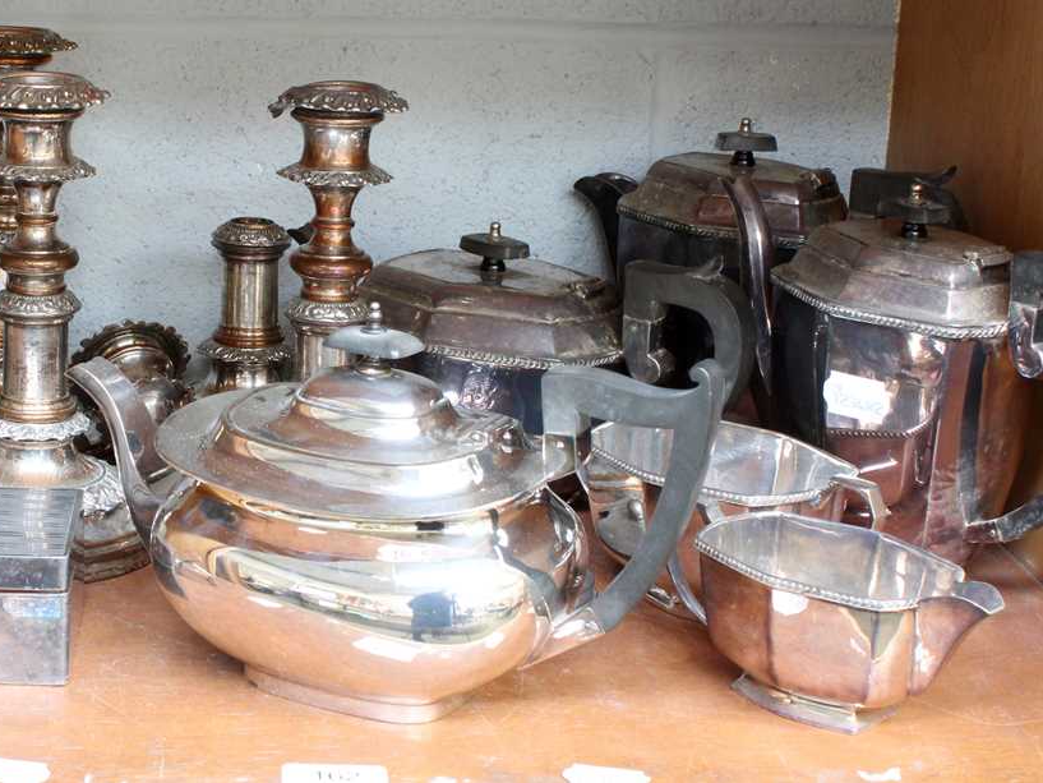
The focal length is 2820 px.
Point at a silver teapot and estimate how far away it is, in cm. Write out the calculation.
Location: (390, 525)
Endpoints: (137, 525), (683, 525)
Span in the image = 683 − 137 = 546 px
Real span ≈ 21.4 cm
Distance = focal length × real span ÷ span in the image = 2820 × 21.4 ÷ 546 = 110.5 cm
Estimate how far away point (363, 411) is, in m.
1.108
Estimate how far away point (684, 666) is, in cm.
119.8
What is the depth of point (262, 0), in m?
1.481
